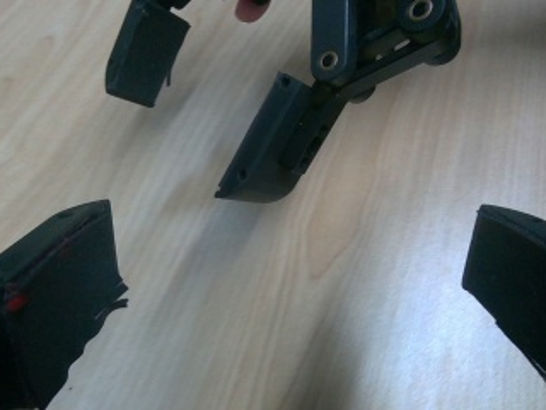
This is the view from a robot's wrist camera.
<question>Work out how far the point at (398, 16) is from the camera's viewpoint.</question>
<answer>Roughly 9.0 cm from the viewpoint.</answer>
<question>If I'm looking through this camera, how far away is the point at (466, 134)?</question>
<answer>20.4 cm.</answer>
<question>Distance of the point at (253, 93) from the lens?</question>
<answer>Looks like 22.0 cm.</answer>
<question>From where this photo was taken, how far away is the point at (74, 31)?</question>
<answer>25.1 cm or so.</answer>
